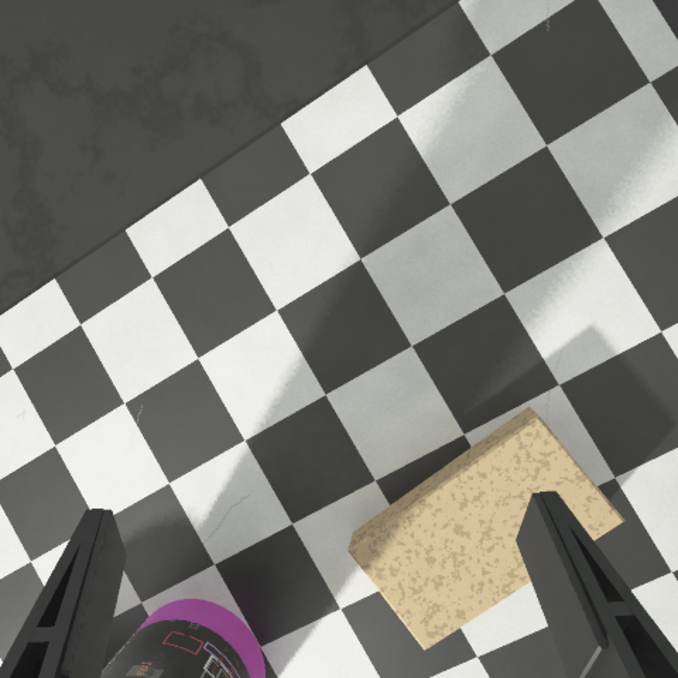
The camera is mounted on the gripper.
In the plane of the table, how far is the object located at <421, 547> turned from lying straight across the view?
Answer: about 39°
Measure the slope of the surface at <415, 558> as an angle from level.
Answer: about 0°
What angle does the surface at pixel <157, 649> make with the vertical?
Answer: about 0°
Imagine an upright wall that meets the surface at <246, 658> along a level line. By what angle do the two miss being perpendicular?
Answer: about 90°
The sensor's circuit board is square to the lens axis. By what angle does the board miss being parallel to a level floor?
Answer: about 8°
